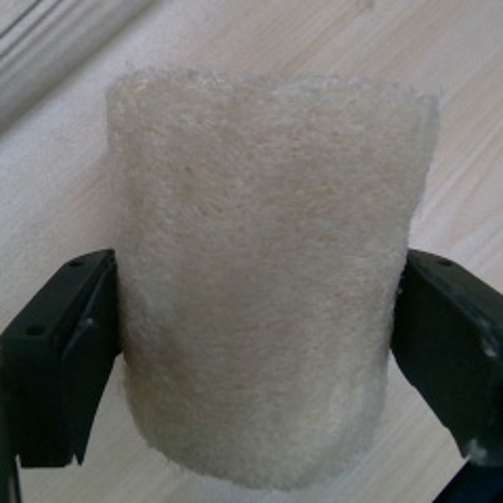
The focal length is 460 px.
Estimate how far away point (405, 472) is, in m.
0.165
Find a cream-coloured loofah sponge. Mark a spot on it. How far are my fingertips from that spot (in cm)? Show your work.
Where the fingertips would meet: pixel (250, 282), depth ≈ 11.4 cm
Cream-coloured loofah sponge: pixel (271, 168), depth ≈ 6.3 cm
Forward = object depth − fingertip depth = 6.3 − 11.4 = -5.1 cm
Right of the fingertips ≈ -0.1 cm
Down from the fingertips ≈ -1.9 cm
Straight-line distance = √(forward² + right² + down²) = √((-5.1)² + (-0.1)² + (-1.9)²) = 5.4 cm
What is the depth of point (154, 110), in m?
0.063
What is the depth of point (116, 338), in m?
0.091
